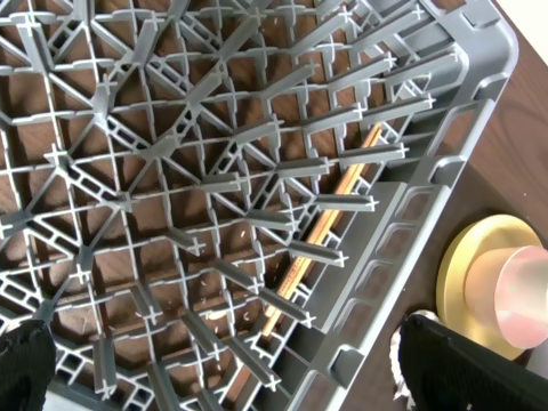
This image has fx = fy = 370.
Tell the distance of the fingers tips to the grey rack at <428, 55>. In inches, please.
Answer:
16.6 inches
